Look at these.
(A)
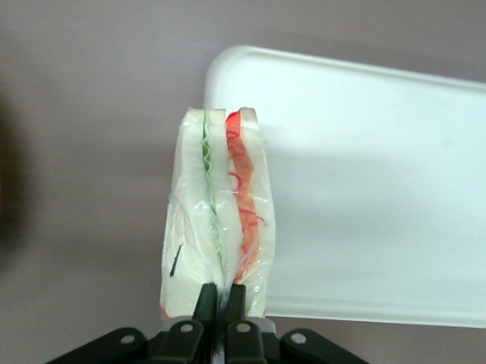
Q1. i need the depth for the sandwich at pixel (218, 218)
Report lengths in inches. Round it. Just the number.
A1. 7

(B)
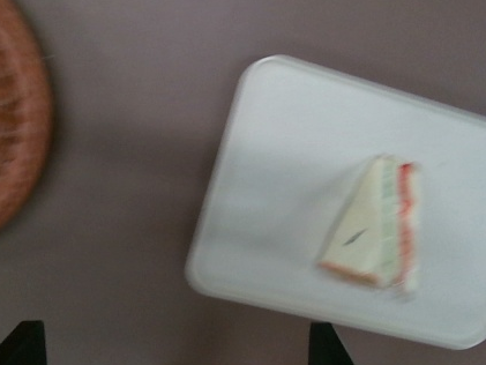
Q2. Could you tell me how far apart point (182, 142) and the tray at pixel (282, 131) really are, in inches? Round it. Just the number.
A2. 4

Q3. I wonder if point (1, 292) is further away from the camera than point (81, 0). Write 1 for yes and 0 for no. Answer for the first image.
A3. 1

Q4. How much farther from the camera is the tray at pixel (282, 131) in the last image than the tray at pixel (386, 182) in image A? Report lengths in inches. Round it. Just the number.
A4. 5

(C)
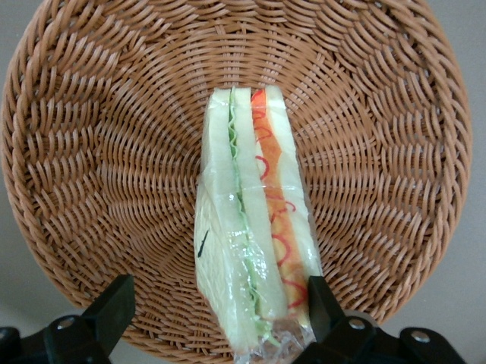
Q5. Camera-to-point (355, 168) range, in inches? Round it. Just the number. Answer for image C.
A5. 9

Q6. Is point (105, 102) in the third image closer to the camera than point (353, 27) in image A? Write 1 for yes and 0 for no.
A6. 1

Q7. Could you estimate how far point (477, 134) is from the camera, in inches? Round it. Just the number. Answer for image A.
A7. 13

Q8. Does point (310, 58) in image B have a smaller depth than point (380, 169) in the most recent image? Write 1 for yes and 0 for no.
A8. 0

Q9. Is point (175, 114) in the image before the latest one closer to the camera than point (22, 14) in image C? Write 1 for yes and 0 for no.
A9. 0

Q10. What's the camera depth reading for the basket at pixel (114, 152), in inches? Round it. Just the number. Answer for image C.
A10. 9

